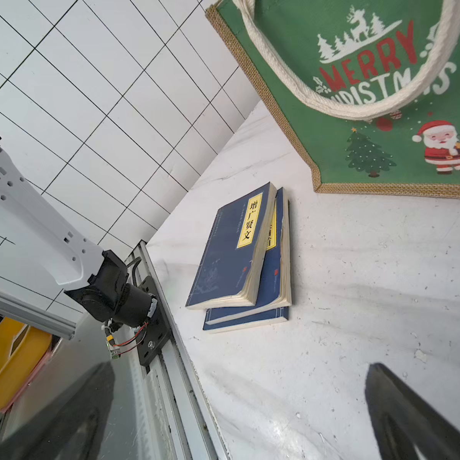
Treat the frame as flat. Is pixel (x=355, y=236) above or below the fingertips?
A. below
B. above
B.
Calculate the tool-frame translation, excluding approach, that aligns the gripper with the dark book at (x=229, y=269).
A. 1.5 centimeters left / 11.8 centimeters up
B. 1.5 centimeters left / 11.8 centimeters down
B.
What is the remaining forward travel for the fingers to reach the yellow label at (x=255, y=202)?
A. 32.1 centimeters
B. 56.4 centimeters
A.
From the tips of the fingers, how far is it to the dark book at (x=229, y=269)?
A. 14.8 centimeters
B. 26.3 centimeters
B.
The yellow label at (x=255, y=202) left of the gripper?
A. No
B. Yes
A.
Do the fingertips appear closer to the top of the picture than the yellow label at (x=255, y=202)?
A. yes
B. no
B.
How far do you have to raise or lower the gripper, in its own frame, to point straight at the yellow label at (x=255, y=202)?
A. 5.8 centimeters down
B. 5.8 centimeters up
A.
